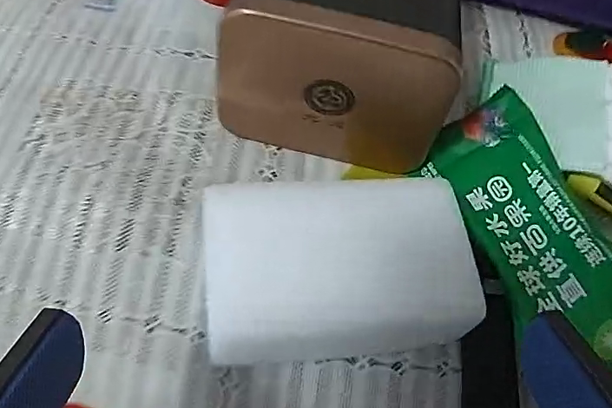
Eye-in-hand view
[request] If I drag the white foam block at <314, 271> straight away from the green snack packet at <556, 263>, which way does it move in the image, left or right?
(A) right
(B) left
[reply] (B)
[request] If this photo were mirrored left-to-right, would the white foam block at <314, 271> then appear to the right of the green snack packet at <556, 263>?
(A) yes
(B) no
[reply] (A)
